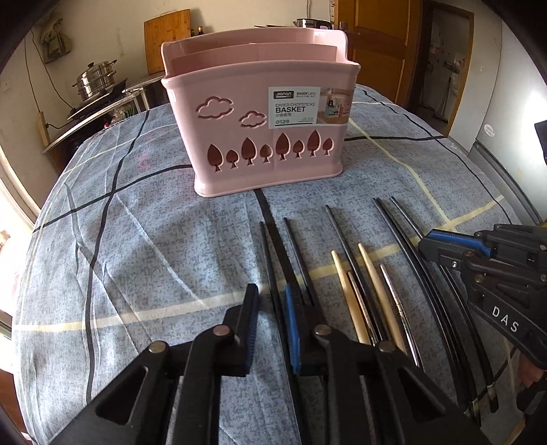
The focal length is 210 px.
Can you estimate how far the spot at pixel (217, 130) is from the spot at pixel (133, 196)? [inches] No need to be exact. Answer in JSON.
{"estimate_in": 5}

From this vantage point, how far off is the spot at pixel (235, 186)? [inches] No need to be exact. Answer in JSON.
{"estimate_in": 7}

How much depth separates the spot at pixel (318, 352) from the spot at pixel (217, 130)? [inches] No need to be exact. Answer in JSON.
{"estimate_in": 3}

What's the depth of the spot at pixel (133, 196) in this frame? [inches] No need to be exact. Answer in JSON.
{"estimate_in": 7}

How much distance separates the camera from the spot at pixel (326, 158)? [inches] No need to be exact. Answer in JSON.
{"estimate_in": 7}

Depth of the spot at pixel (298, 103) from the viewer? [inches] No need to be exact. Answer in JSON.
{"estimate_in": 5}

